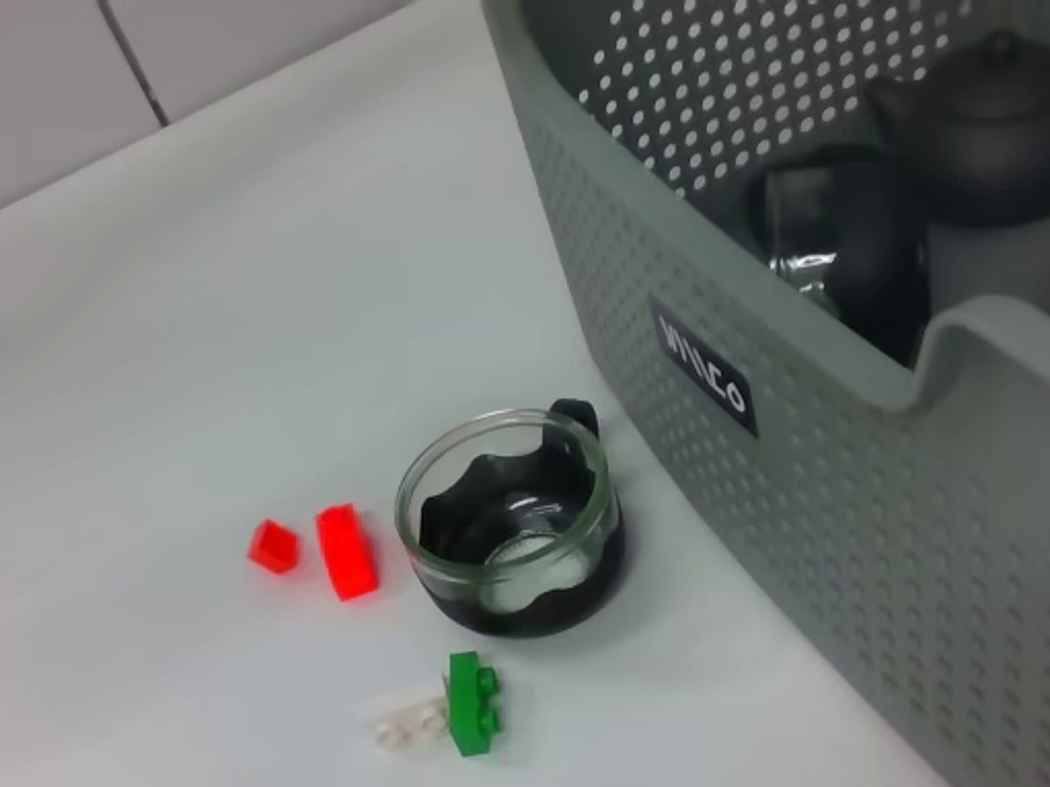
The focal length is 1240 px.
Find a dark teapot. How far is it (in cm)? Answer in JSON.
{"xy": [983, 124], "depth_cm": 46.6}
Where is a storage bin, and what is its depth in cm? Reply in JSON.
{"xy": [818, 411], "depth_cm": 28.8}
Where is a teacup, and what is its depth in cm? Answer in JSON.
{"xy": [514, 525], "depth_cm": 45.8}
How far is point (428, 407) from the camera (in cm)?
53.2
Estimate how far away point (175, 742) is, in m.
0.455
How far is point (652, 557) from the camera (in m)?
0.436
